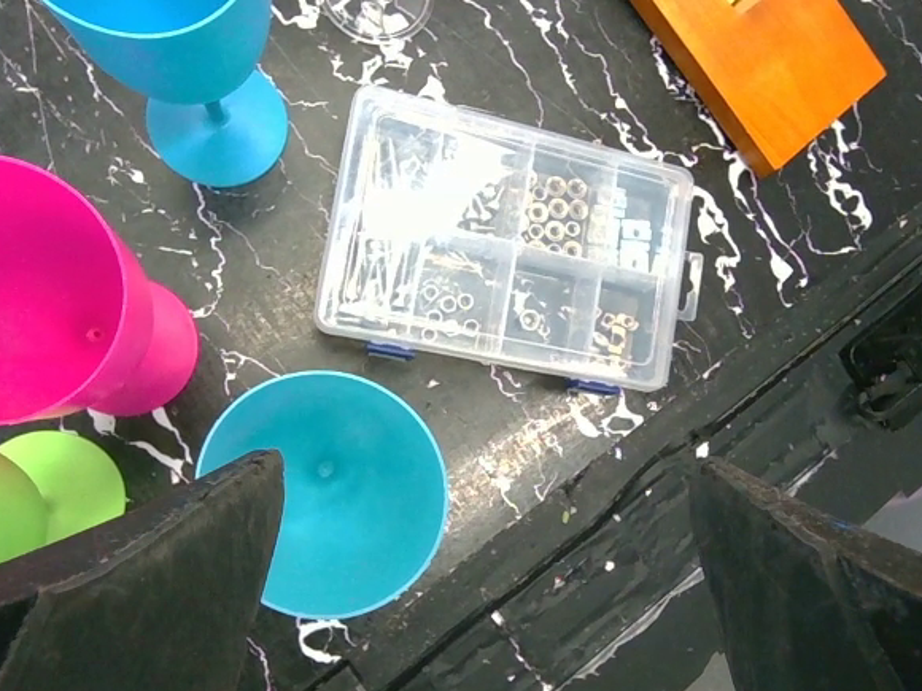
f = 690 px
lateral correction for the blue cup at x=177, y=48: left
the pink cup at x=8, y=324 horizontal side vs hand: left
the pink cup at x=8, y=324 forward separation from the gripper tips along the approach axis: 4.5 inches
